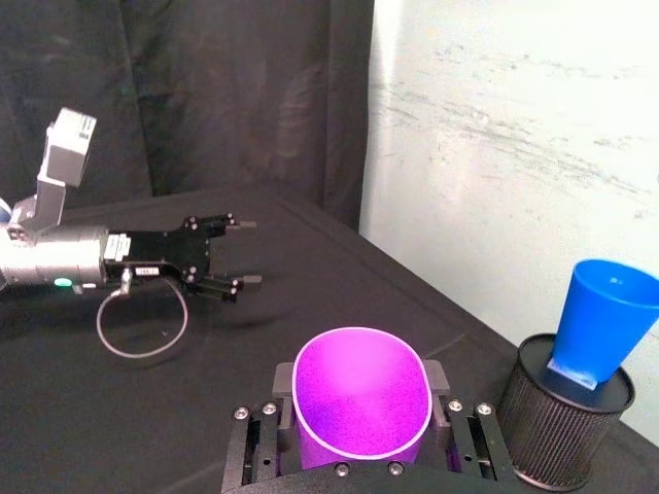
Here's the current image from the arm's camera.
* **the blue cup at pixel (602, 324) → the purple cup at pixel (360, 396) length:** 21 centimeters
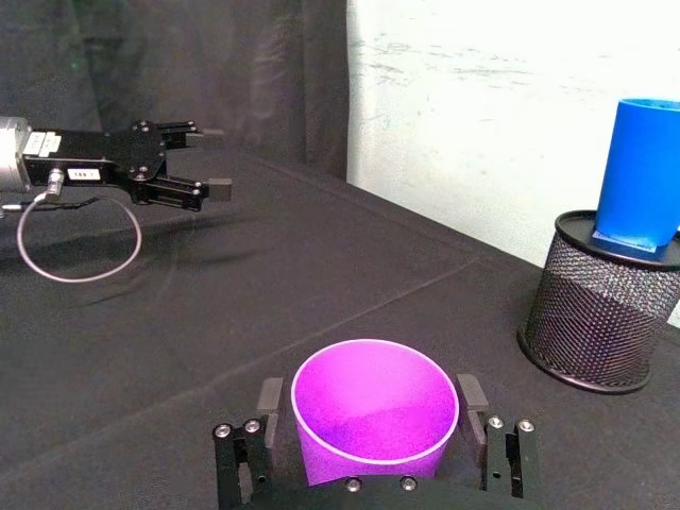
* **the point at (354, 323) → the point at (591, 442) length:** 17 centimeters
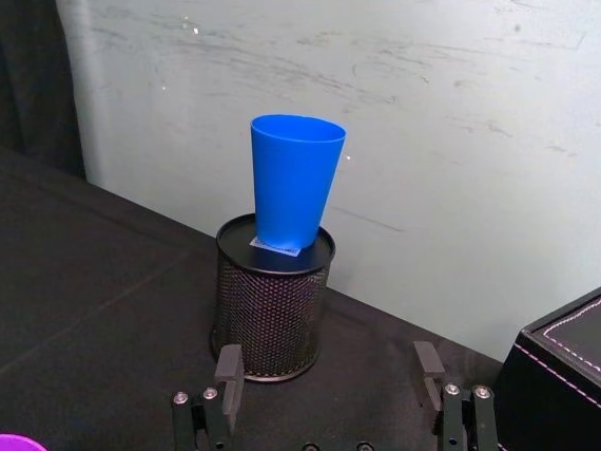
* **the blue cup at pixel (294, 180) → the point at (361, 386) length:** 16 centimeters
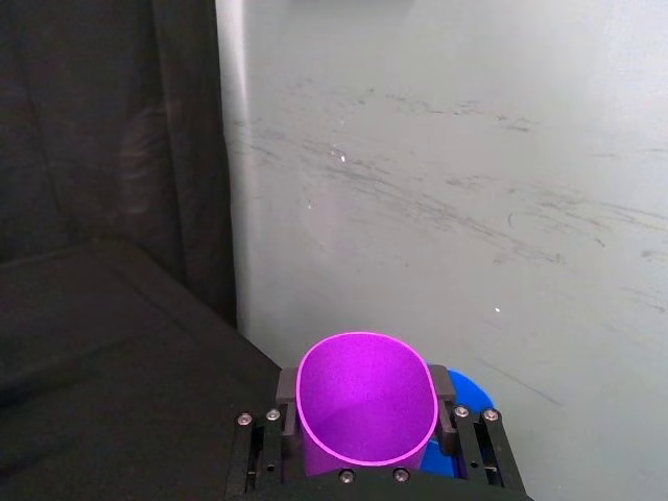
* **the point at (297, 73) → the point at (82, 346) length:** 55 centimeters
